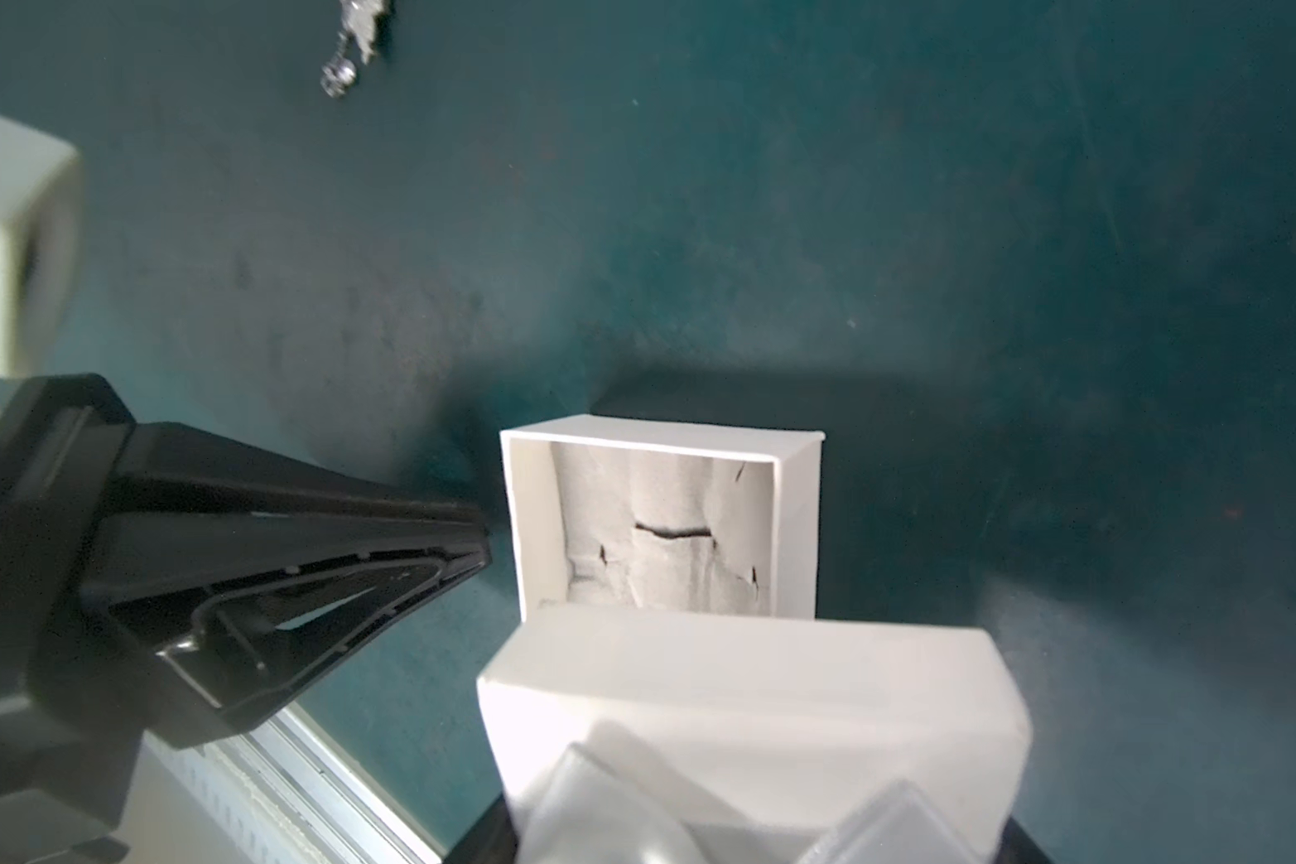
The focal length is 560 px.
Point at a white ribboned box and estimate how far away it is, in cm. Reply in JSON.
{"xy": [576, 464], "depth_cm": 15.8}
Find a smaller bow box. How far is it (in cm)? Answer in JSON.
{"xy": [780, 730], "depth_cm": 6.8}
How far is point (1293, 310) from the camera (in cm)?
9.8
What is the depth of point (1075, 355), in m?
0.11
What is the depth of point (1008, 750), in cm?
6.6
